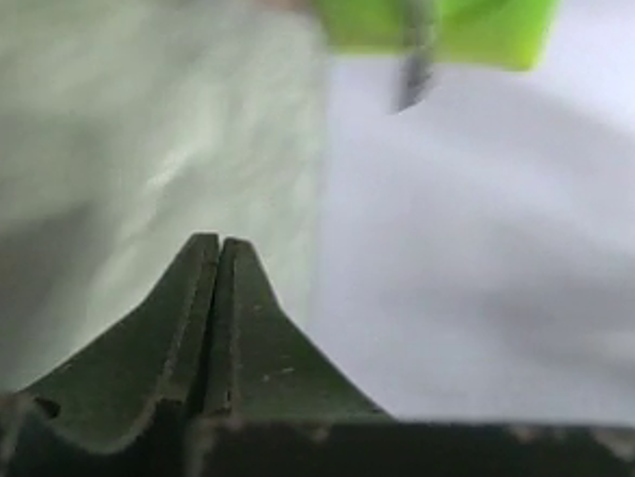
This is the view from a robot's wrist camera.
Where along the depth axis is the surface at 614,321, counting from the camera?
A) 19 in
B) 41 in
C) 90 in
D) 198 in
A)
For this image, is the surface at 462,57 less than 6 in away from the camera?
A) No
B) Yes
A)
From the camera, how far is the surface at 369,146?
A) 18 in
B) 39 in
A)
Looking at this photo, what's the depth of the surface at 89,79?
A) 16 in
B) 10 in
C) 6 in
C)
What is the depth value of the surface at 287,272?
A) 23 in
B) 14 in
B)
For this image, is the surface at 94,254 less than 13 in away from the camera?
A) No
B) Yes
B)
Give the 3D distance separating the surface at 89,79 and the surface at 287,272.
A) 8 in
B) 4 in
A)
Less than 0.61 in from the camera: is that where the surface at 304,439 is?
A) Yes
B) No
B)
